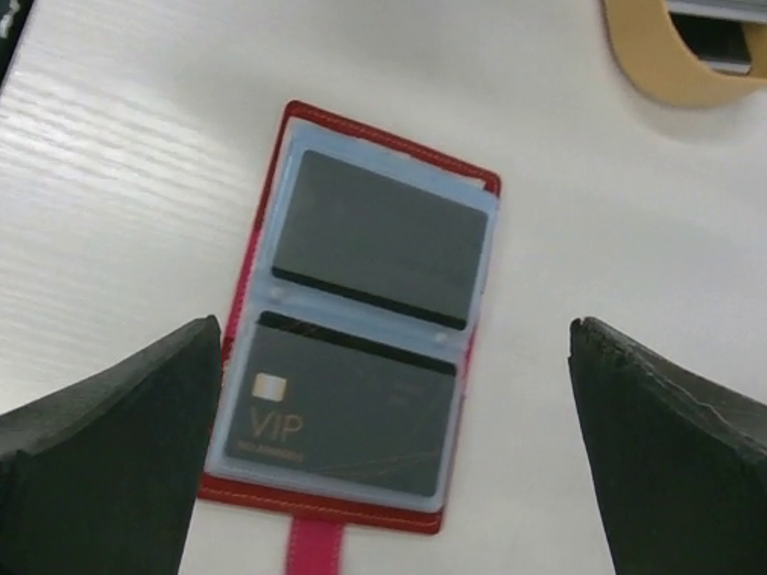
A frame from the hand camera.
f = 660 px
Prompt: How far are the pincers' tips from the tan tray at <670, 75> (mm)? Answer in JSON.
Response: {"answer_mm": 247}

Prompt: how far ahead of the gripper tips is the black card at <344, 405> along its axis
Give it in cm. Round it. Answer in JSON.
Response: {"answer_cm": 3}

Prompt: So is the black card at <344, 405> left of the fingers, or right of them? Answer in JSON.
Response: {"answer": "left"}

